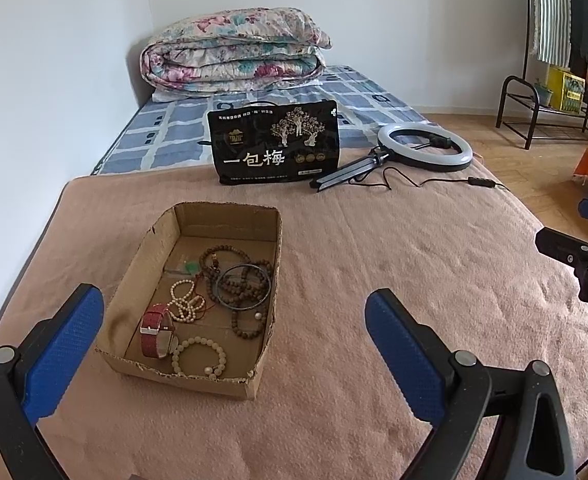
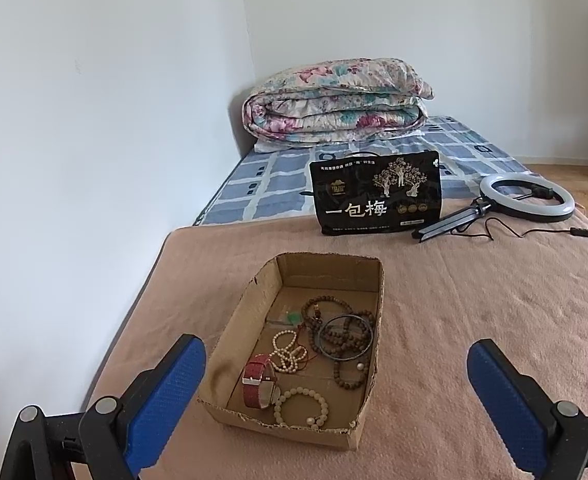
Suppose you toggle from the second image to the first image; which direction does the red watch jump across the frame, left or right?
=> Left
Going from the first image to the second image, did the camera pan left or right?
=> Left
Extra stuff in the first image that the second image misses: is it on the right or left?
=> Right
